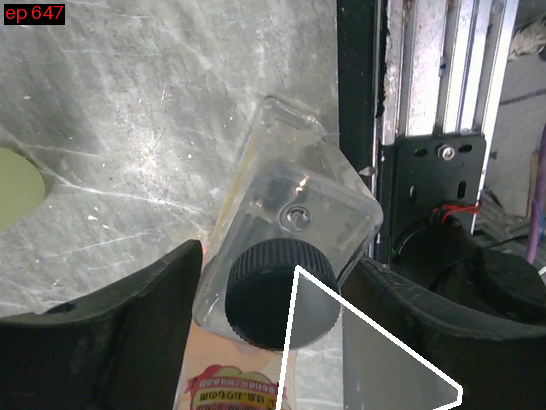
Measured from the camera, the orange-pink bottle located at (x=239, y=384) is 15 cm away.
